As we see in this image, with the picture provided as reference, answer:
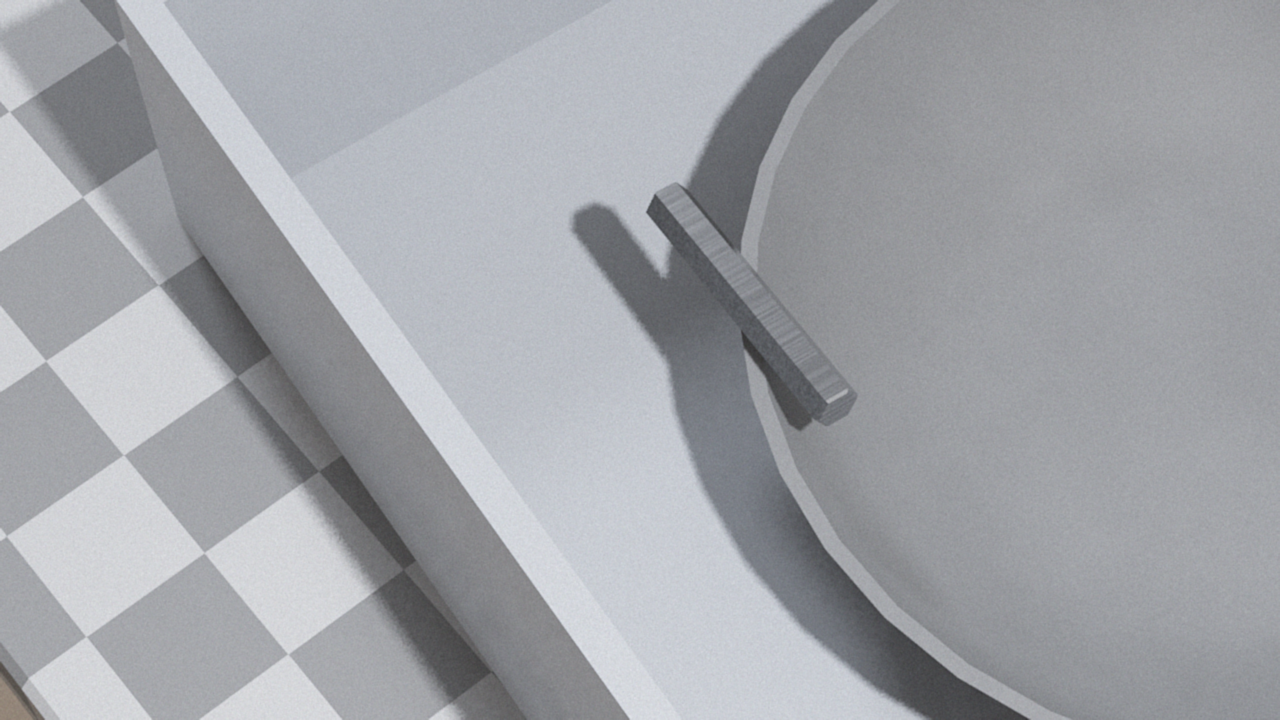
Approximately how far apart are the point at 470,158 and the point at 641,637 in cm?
10.9

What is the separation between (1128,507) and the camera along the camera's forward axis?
527mm

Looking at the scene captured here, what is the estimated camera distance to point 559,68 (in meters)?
0.580

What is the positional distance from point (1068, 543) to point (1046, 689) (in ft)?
0.145

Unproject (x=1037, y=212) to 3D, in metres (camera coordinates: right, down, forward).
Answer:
(0.077, -0.029, 0.556)

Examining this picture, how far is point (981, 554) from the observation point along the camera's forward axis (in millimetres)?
517

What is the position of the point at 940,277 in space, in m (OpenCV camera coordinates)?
(0.057, -0.016, 0.546)

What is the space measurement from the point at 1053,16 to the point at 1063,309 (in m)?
0.058

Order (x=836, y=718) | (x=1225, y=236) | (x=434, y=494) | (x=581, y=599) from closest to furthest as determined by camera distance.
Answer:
1. (x=581, y=599)
2. (x=434, y=494)
3. (x=836, y=718)
4. (x=1225, y=236)

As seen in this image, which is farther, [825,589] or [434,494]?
[825,589]

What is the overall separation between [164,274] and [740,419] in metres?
0.118

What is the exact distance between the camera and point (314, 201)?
0.565 meters

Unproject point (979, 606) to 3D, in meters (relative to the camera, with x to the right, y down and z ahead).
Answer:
(0.060, 0.044, 0.504)

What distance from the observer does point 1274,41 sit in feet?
1.833

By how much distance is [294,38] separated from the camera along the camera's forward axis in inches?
20.96

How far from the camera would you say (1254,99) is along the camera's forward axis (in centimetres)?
56.1

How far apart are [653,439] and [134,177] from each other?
12.1 centimetres

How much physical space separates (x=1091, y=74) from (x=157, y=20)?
0.600 ft

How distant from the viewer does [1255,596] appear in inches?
20.39

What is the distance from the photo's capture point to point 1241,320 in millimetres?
546

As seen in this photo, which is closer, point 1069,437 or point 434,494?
point 434,494

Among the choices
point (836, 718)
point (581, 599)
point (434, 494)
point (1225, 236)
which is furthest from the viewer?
point (1225, 236)

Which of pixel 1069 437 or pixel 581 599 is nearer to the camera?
pixel 581 599
